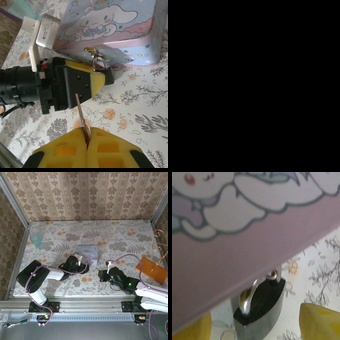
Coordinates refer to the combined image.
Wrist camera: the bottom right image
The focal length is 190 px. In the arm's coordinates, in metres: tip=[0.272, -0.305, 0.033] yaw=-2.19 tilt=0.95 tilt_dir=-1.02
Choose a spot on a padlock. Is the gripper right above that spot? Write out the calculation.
Padlock: at (258, 309)
Going straight down, the gripper lands at: (255, 314)
Gap right in the picture ≈ 0.001 m
Gap up in the picture ≈ 0.002 m
Picture right, in the arm's axes = (cos(yaw), sin(yaw)) = (cos(-2.19), sin(-2.19)) = (-0.580, -0.814)
Picture up, in the arm's axes = (-sin(yaw), cos(yaw)) = (0.814, -0.580)
Move = gap right × picture right + gap up × picture up = 0.001 × (-0.580, -0.814) + 0.002 × (0.814, -0.580) = (0.001, -0.002) m
New position = tip + move = (0.272, -0.305) + (0.001, -0.002) = (0.273, -0.307) m
Length of the move = √(0.001² + (-0.002)²) = 0.002 m
Lined up (within 0.02 m)? 0.002 < 0.02, so yes
